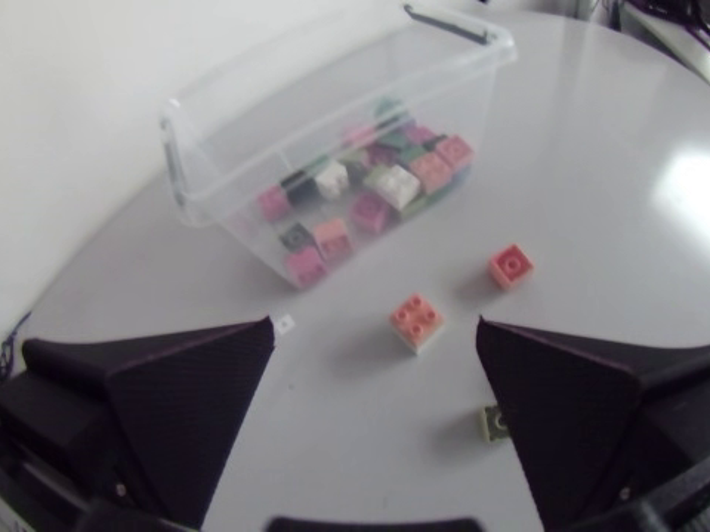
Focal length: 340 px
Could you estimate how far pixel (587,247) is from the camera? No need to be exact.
29 centimetres
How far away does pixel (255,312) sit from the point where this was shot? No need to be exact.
33 centimetres
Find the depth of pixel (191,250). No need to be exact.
40 centimetres
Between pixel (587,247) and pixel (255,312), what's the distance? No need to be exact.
35 centimetres
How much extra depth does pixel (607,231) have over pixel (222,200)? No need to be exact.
11 centimetres
